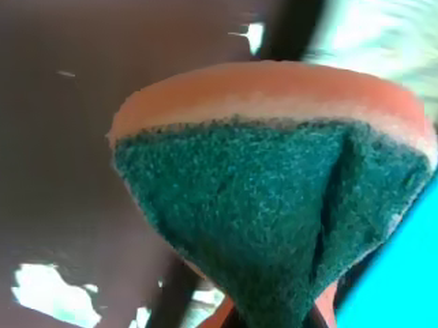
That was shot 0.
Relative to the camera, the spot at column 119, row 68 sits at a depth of 173 mm.
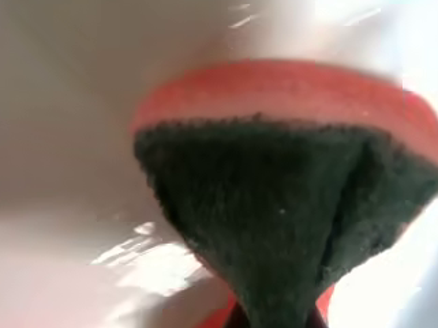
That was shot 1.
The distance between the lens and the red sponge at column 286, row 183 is 67 mm.
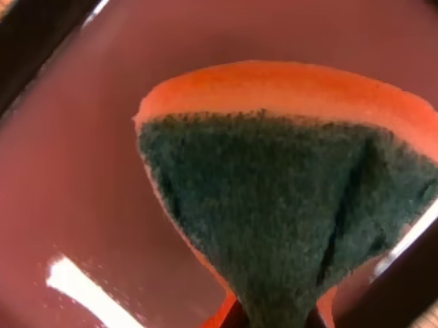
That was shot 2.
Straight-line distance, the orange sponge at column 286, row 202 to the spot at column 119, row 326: 181 mm.
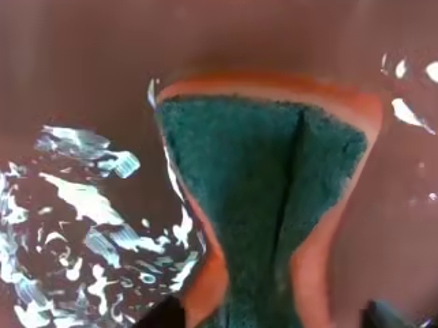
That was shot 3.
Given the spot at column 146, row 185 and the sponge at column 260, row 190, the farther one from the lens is the spot at column 146, row 185.
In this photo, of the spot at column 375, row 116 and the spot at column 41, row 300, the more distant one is the spot at column 41, row 300.
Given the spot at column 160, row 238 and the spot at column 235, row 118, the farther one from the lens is the spot at column 160, row 238.
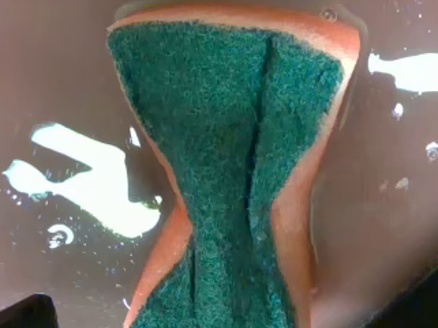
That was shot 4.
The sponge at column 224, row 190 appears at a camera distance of 99 mm.
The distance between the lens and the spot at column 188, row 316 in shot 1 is 113 mm.
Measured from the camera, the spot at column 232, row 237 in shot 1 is 70 mm away.
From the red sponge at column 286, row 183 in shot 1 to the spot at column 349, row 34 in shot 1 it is 35 mm.
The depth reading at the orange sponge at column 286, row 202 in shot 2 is 68 mm.
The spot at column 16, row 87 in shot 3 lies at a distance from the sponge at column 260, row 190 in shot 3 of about 75 mm.
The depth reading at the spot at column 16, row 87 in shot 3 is 126 mm.
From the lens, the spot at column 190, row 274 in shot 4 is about 108 mm away.
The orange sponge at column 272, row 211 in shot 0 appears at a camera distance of 64 mm.
